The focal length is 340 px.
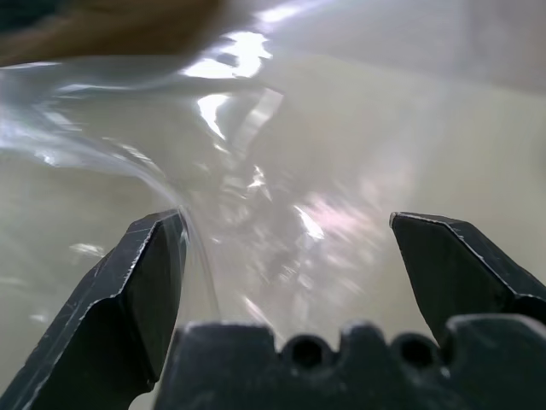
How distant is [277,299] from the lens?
145 millimetres

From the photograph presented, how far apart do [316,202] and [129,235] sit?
0.111 metres

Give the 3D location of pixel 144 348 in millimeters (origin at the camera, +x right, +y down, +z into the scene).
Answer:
(-24, 27, 63)

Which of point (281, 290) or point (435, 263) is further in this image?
point (281, 290)

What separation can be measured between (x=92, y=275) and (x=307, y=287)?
101mm

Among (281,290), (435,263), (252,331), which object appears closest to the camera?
(252,331)

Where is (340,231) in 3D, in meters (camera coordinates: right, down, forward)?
(0.034, 0.013, 0.161)

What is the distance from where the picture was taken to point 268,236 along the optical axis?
0.525ft

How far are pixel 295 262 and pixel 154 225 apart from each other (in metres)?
0.089

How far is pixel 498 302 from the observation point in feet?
0.201

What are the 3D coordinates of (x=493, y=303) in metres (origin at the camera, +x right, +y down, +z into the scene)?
(0.042, 0.019, 0.062)

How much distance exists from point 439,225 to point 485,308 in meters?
0.020

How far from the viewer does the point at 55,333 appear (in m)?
0.054

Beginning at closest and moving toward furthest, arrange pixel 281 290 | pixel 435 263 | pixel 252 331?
pixel 252 331 → pixel 435 263 → pixel 281 290

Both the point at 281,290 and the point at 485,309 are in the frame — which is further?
the point at 281,290

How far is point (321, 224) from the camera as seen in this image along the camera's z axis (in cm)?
16.3

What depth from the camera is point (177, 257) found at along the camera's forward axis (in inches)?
3.39

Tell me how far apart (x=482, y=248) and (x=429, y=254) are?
0.61 inches

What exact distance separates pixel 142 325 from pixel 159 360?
10mm

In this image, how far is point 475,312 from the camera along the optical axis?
6.7cm

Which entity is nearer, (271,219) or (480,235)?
(480,235)

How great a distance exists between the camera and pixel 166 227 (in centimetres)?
8.0

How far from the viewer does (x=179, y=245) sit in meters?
0.089
